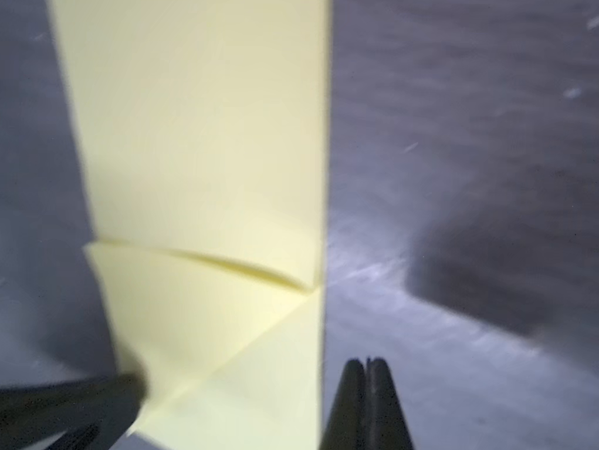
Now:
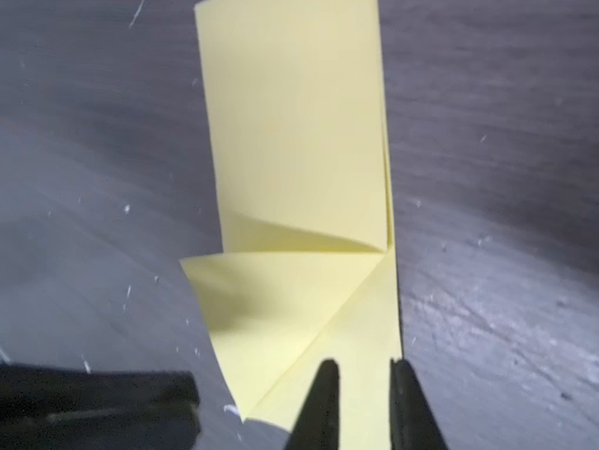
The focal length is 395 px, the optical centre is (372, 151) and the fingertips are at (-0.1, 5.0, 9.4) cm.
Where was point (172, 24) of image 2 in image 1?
out of view
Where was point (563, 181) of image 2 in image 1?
[495, 203]
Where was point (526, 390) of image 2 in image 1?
[442, 415]
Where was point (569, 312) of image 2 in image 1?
[491, 340]
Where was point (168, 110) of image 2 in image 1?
[1, 72]
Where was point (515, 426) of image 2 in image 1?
[429, 448]
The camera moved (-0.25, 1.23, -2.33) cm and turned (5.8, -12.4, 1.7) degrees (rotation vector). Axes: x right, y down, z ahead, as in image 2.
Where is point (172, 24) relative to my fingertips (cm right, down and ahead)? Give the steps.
Same point in image 1: out of view, so can't triangulate
Estimated depth ≈ 20.1 cm
Right of the camera ≈ -10.1 cm
Down from the camera ≈ -6.1 cm
Offset = (right, down, depth) − fingertips = (-10.1, -6.1, 20.1) − (-0.1, 5.0, 9.4) = (-10.0, -11.1, 10.7) cm
If I closed now, would that point be between the fingertips? no
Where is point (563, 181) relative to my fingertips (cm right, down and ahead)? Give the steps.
Same point in image 1: (495, 203)
Lens distortion: small
With the camera's turn undone = (495, 203) rotated by (-5.8, 12.4, -1.7) degrees = (603, 246)
Parallax in y = 246 − 181 = 65 px
Pixels from centre = 246 − 151 = 95 px
Depth = (focal length × move down − pixels from centre × move ahead) ÷ parallax = (395 × 1.23 − 95 × (-2.33)) ÷ 65 = (485.85 − (-221.35)) ÷ 65 = 707.2 ÷ 65 = 10.9 cm
Right of the camera = (x − centre x) × depth ÷ focal length = (563 − 372) × 10.9 ÷ 395 = 5.3 cm
Down from the camera = (y − centre y) × depth ÷ focal length = (181 − 151) × 10.9 ÷ 395 = 0.8 cm
Offset = (right, down, depth) − fingertips = (5.3, 0.8, 10.9) − (-0.1, 5.0, 9.4) = (5.4, -4.2, 1.5) cm
If I closed now, would that point be between the fingertips? no
